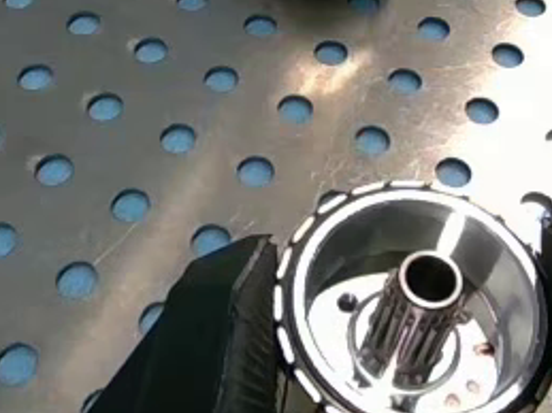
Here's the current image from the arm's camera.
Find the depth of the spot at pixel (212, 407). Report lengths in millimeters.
76 mm
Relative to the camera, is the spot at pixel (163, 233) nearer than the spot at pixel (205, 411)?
nope
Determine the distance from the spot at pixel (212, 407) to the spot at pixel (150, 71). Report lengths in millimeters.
94 mm
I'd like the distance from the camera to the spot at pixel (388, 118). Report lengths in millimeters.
151 mm
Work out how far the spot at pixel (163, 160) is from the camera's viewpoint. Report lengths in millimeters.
147 mm
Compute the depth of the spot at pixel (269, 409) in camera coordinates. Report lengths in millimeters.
108 mm
